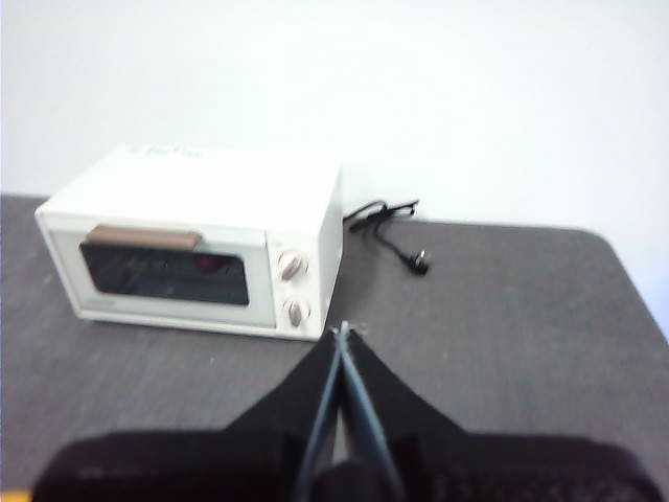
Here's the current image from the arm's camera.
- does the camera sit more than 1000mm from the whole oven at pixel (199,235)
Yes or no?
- No.
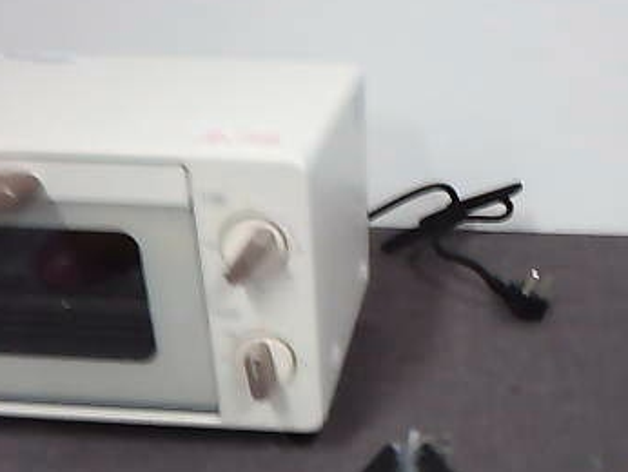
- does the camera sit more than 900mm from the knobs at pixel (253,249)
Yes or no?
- No.
